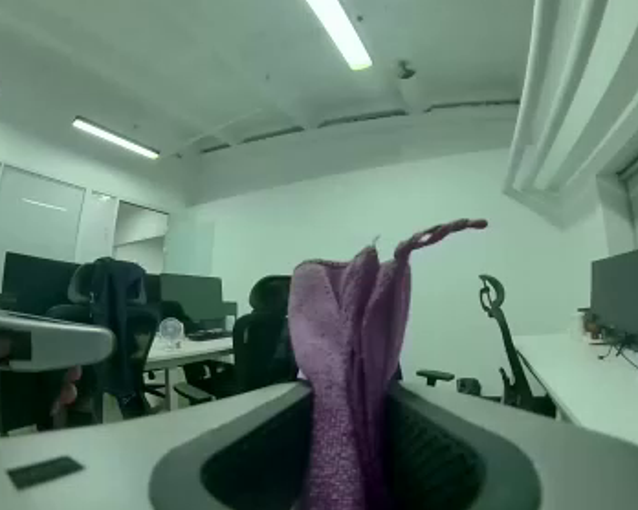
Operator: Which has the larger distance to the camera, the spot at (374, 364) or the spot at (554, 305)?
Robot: It's the spot at (554, 305).
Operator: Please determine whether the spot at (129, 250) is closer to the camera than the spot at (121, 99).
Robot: no
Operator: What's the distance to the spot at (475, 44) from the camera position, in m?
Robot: Close to 1.88 meters.
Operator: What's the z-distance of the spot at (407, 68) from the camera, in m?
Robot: Estimated at 1.90 meters.
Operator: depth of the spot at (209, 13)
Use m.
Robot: About 1.85 meters from the camera.
